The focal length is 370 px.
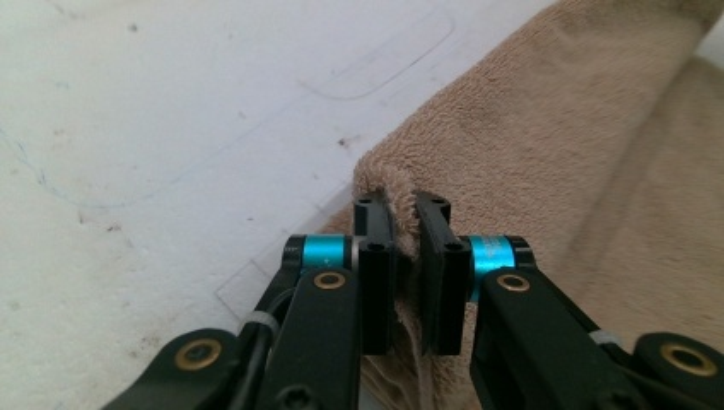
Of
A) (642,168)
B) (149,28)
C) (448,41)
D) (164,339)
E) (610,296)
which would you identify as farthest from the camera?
(448,41)

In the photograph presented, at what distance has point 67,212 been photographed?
0.158 meters

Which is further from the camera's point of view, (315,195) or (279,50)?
(279,50)

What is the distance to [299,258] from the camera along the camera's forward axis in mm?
83

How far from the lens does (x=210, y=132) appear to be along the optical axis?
19.2 cm

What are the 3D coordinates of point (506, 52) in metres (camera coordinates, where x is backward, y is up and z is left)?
(-0.186, 0.077, -0.074)

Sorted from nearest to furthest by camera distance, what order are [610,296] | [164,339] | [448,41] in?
[164,339], [610,296], [448,41]

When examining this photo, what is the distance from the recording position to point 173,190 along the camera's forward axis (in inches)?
6.73

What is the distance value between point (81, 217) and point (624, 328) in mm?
230

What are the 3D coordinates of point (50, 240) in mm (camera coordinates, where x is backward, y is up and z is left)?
(-151, -15, 128)

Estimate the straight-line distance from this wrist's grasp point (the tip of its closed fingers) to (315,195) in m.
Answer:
0.076

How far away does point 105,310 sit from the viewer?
0.139 m

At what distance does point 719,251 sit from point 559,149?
3.49 inches

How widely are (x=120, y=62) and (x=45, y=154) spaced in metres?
0.071

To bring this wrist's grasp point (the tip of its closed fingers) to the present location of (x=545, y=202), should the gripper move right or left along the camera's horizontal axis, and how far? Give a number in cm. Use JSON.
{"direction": "right", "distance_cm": 7.1}

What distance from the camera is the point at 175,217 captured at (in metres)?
0.164

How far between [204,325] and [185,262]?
0.094 ft

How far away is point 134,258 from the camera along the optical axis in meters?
0.151

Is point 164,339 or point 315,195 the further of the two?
point 315,195

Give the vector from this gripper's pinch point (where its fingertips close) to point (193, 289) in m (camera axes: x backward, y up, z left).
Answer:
(-0.035, -0.028, 0.078)

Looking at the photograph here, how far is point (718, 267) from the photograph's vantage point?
16.8cm

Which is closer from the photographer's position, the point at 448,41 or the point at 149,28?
the point at 149,28

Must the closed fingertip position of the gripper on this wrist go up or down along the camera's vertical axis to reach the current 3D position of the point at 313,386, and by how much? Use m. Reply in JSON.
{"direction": "down", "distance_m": 0.017}

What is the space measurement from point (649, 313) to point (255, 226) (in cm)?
17.2

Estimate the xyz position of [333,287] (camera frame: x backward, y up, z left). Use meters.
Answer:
(-0.067, -0.015, 0.005)

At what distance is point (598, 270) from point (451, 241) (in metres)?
0.123

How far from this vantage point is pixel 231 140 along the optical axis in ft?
0.627
